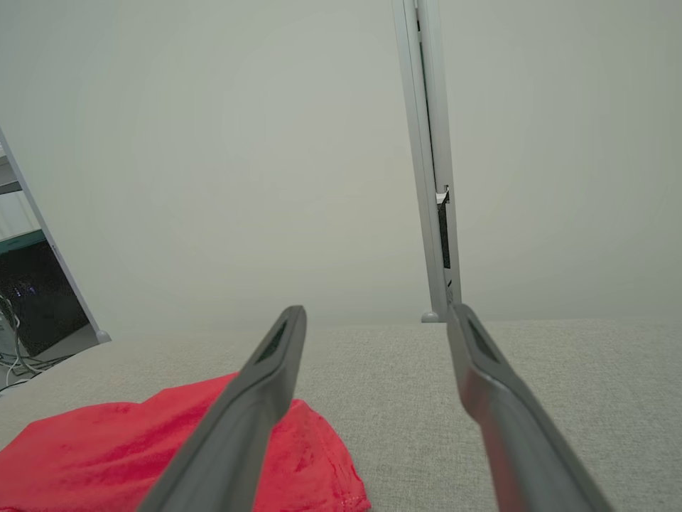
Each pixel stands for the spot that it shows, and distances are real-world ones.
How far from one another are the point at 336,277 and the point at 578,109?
1.756ft

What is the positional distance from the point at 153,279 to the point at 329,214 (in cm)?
51.2

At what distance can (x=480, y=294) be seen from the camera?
2.251 ft

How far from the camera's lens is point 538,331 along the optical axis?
38.3 centimetres

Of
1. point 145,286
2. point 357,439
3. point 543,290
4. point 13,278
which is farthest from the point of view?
point 13,278

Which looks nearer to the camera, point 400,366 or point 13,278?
point 400,366

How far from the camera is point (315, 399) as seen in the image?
339 millimetres

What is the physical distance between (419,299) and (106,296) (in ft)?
2.759

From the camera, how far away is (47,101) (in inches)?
32.23

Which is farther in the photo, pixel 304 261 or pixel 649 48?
pixel 304 261

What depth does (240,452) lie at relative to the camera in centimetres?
6.5

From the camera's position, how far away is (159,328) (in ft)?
3.195

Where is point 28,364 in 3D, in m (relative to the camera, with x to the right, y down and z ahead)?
(-1.341, 0.465, 1.563)

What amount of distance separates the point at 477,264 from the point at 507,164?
194 millimetres

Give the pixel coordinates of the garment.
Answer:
(131, 448)

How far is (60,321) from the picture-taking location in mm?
1753

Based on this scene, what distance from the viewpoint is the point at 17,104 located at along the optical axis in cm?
84.7

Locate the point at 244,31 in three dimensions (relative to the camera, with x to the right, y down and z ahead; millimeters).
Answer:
(-175, -406, 642)
